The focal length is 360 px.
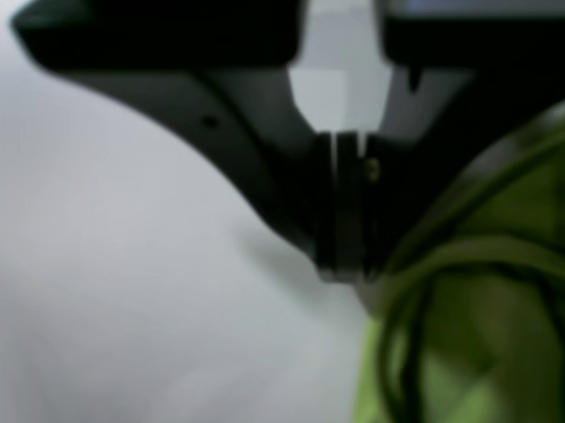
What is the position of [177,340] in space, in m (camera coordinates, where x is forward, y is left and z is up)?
(0.150, 0.041, -0.051)

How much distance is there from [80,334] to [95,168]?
0.065 meters

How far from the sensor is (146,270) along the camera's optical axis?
150 mm

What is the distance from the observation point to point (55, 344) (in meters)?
0.157

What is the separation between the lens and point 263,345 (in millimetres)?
146

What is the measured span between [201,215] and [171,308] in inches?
1.53

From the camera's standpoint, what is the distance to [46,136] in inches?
6.08

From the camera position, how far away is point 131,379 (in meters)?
0.154

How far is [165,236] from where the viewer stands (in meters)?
0.148

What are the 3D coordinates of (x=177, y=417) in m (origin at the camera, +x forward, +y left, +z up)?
(0.152, 0.041, -0.083)

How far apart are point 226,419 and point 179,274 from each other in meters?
0.062

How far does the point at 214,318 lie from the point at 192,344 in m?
0.014

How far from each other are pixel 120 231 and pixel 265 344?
0.233ft

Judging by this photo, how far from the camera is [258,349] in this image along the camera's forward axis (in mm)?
146

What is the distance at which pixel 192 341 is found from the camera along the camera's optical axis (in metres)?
0.149

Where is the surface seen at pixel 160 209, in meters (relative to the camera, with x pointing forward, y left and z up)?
(0.148, 0.046, 0.000)

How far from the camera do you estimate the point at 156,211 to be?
149 millimetres

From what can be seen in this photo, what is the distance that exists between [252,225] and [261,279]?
0.072ft
